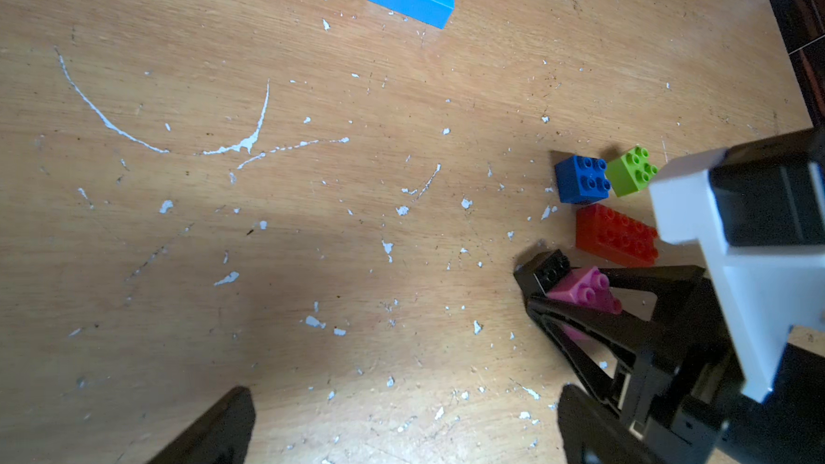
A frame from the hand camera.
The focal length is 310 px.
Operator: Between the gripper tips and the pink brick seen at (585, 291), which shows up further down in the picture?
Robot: The gripper tips
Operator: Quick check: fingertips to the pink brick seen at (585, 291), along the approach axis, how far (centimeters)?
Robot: About 9.4 centimeters
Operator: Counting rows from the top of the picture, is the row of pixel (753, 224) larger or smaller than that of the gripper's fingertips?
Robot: Smaller
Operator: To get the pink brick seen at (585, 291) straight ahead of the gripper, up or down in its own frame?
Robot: Down
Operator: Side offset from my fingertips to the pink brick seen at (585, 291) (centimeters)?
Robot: Right by 11.7 centimeters
